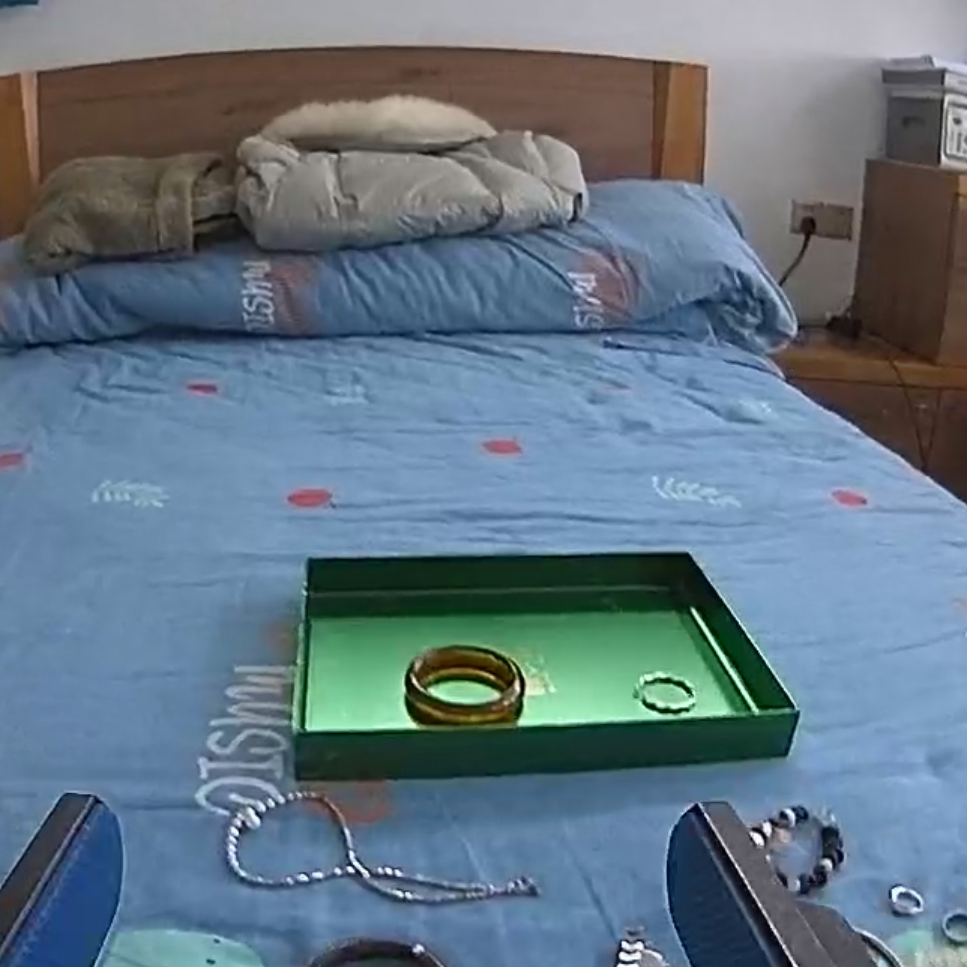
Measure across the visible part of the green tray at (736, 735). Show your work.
Physical size ≈ 31.9 cm
Edges: (296, 669), (769, 662)
Size in pixels = √((769 - 296)² + (669 - 662)²) = 473 px
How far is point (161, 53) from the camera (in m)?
1.75
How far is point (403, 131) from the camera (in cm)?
153.6
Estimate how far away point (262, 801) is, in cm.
50.0
